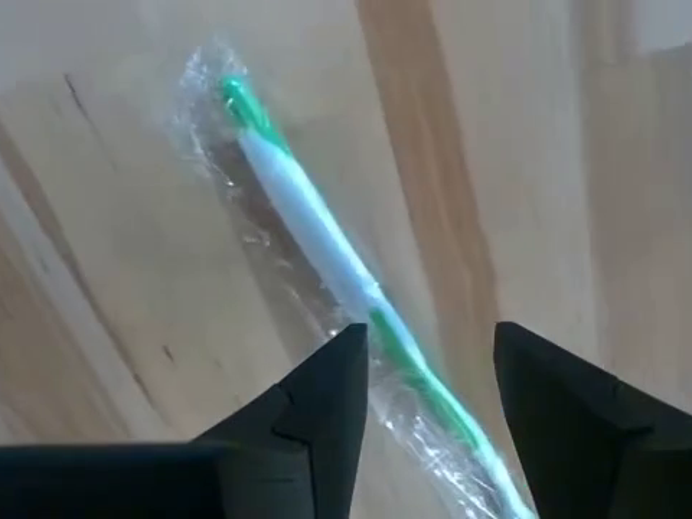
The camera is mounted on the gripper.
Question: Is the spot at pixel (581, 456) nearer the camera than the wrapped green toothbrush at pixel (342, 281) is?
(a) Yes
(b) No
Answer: (a) Yes

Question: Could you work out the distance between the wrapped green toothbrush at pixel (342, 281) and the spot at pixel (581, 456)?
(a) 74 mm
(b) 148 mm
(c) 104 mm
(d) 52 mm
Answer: (a) 74 mm

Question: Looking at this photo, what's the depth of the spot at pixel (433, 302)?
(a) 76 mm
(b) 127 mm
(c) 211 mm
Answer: (b) 127 mm

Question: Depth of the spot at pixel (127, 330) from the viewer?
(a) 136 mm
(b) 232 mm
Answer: (a) 136 mm

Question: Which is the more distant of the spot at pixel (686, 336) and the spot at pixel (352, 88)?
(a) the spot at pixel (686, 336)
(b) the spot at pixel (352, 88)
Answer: (a) the spot at pixel (686, 336)

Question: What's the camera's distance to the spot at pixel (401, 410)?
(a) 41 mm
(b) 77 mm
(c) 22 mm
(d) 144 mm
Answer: (d) 144 mm

